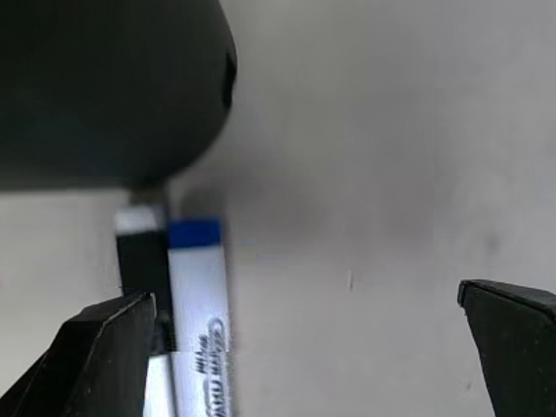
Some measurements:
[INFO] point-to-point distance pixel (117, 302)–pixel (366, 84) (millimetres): 89
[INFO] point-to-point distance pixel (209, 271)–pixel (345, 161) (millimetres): 47
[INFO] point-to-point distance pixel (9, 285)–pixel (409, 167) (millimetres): 121
